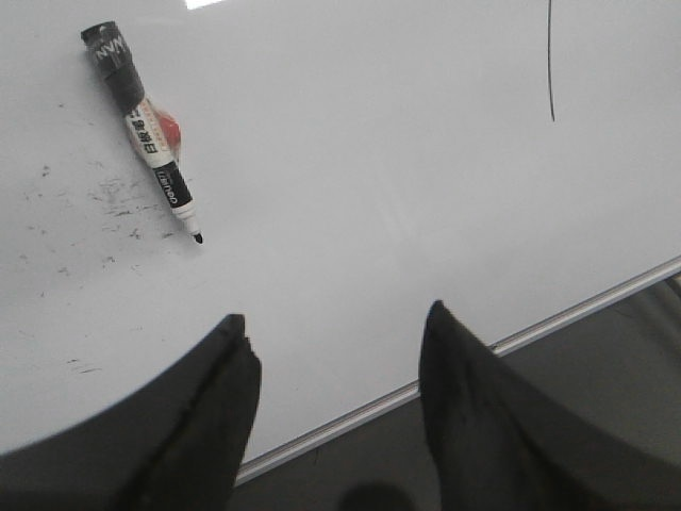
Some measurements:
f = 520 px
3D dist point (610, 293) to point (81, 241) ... 456 mm
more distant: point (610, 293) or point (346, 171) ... Point (610, 293)
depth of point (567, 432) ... 73 mm
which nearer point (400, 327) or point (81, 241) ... Point (81, 241)
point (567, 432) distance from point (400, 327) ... 378 mm
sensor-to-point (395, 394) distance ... 472 mm
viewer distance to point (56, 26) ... 294 mm
